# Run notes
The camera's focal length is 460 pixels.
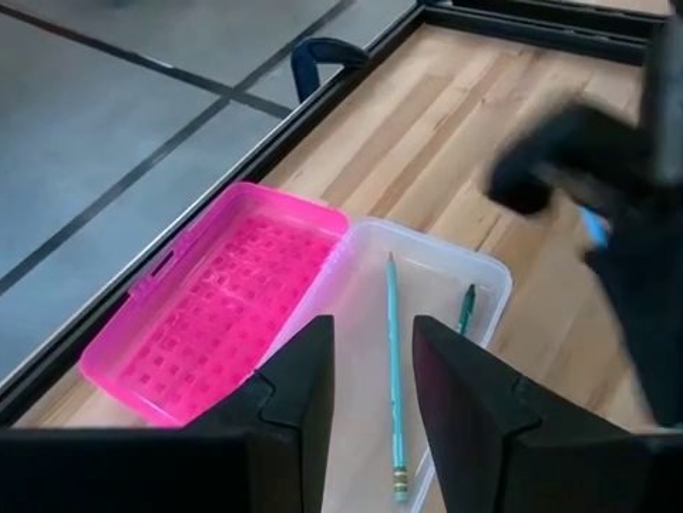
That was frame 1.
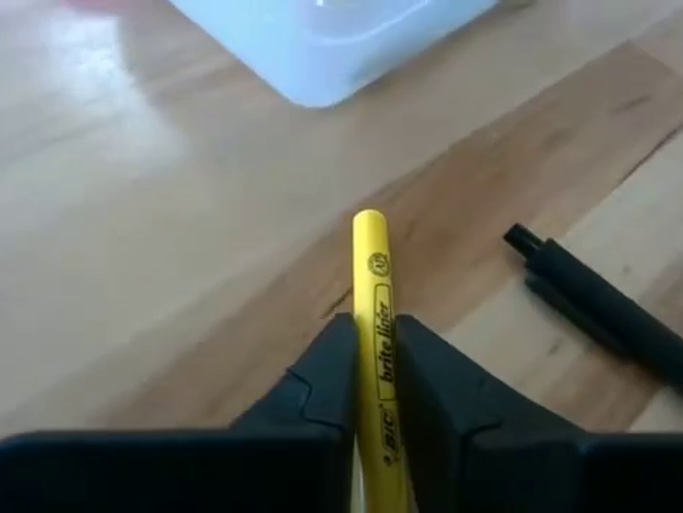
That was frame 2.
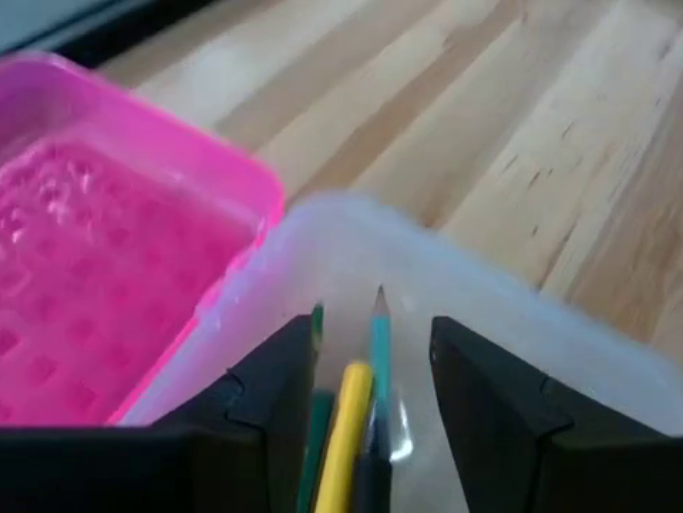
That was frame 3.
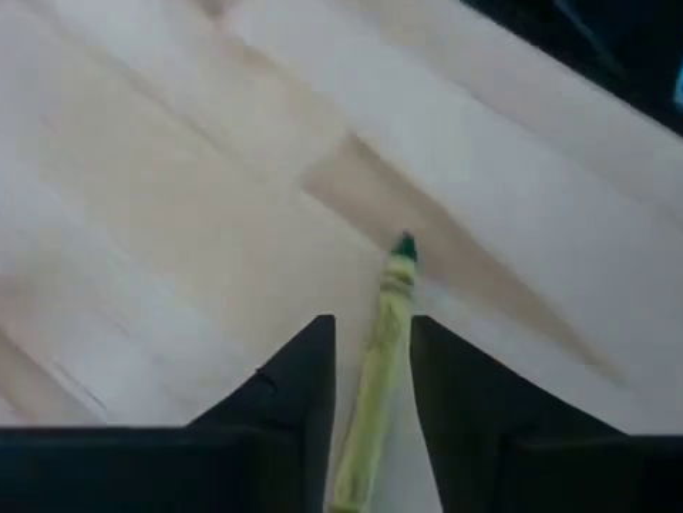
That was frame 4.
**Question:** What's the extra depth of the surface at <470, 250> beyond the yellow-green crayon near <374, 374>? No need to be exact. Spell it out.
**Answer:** three centimetres

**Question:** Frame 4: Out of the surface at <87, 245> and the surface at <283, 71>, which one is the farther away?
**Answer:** the surface at <283, 71>

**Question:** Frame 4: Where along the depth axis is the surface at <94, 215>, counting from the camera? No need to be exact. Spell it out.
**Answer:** thirteen centimetres

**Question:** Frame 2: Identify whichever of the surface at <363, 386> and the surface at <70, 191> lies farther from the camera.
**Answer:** the surface at <70, 191>

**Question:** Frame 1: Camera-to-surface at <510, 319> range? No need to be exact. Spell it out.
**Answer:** thirty-five centimetres

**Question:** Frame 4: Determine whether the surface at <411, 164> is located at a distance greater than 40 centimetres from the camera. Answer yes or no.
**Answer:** no

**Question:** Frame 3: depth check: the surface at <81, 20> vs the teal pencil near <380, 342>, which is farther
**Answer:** the surface at <81, 20>

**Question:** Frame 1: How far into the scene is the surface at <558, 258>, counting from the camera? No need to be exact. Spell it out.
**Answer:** thirty-eight centimetres

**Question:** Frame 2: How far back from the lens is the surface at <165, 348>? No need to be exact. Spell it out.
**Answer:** nine centimetres

